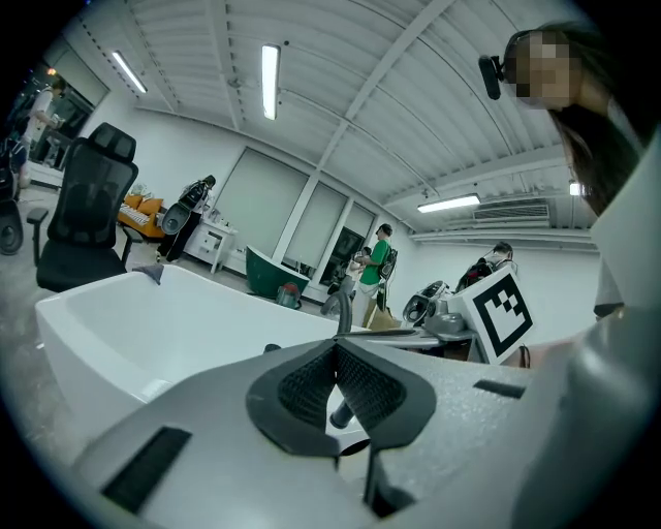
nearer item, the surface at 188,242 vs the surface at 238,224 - The surface at 188,242
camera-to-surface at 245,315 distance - 0.78 m
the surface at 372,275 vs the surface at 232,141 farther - The surface at 232,141
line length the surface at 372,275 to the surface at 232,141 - 3.93 m
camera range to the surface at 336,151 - 2.57 m
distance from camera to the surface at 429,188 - 2.17 m
